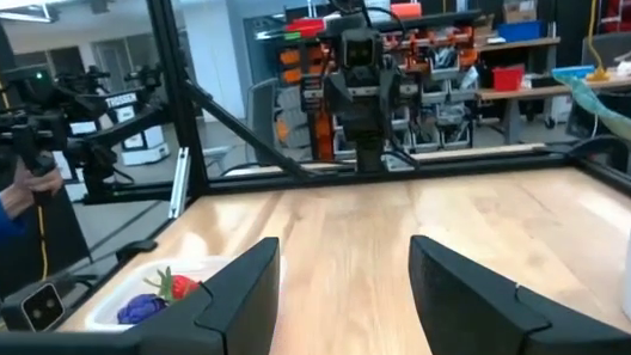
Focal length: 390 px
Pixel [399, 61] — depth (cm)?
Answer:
Close to 209 cm.
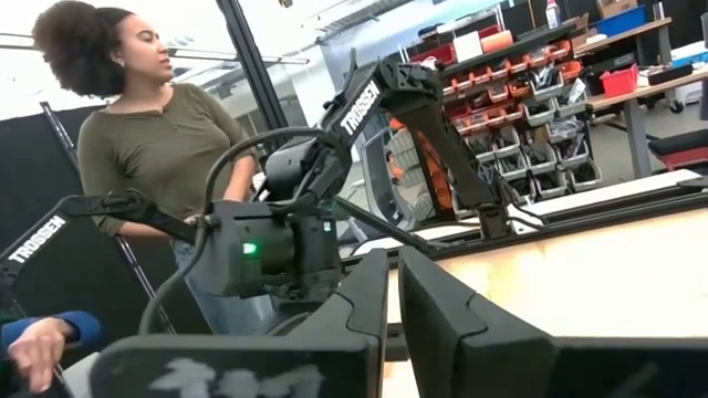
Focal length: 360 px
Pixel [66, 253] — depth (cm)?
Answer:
Close to 186 cm.
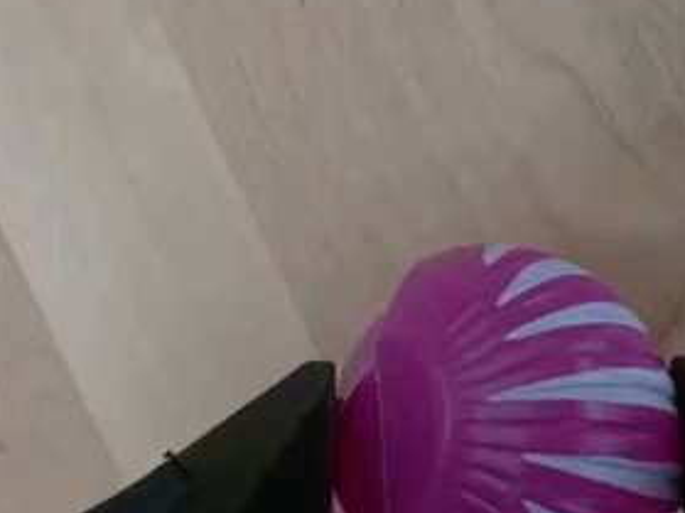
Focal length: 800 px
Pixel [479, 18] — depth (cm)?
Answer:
Close to 13 cm.
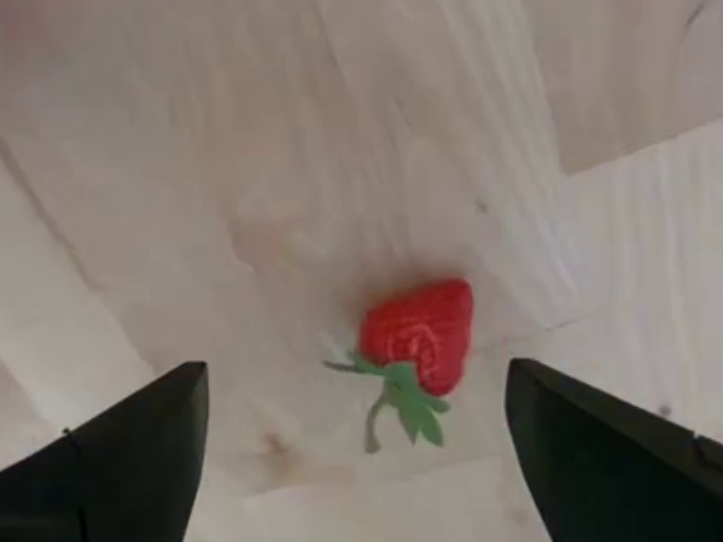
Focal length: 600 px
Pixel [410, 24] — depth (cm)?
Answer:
Close to 15 cm.
